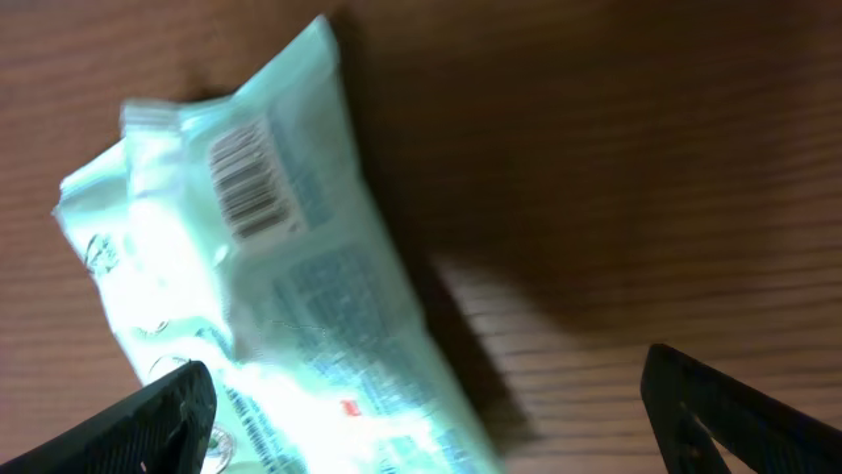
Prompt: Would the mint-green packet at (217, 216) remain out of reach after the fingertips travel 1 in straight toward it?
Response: yes

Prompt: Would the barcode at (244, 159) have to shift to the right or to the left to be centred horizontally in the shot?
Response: right

